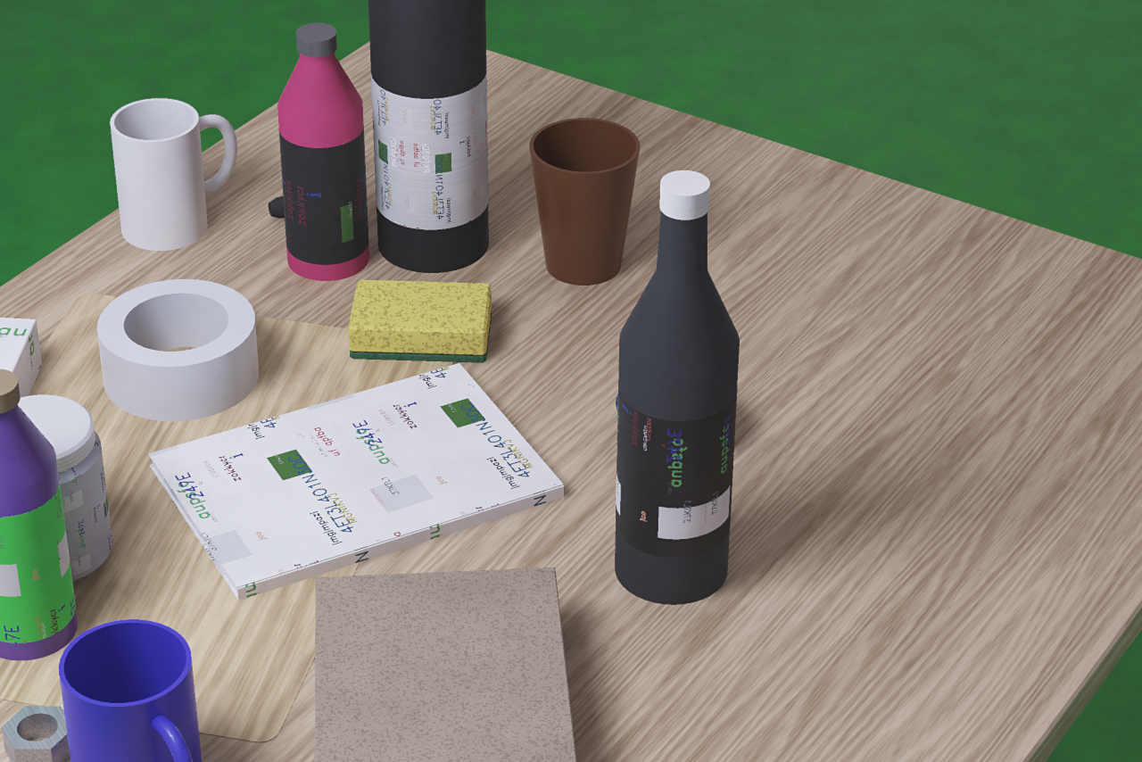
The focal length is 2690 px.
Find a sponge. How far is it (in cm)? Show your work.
Location: (420, 321)
Opposite edges: (350, 319), (490, 323)
Apparent size = sqrt((490 - 350)**2 + (323 - 319)**2) = 140 px
Actual size ~ 10.4 cm
Distance from the camera = focal length * actual size / apparent size = 2690 * 10.4 / 140 = 199.8 cm
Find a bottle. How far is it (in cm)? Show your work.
Location: (323, 162)
Opposite edges: (316, 23), (328, 280)
Apparent size = sqrt((328 - 316)**2 + (280 - 23)**2) = 257 px
Actual size ~ 20.6 cm
Distance from the camera = focal length * actual size / apparent size = 2690 * 20.6 / 257 = 215.6 cm
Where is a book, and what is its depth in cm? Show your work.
Location: (352, 479)
Opposite edges: (191, 527), (512, 425)
Apparent size = sqrt((512 - 191)**2 + (527 - 425)**2) = 337 px
Actual size ~ 24.5 cm
Distance from the camera = focal length * actual size / apparent size = 2690 * 24.5 / 337 = 195.6 cm
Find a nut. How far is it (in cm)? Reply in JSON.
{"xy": [37, 728], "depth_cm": 166.2}
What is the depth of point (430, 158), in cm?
204.1
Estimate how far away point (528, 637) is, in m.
1.681
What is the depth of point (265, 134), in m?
2.275
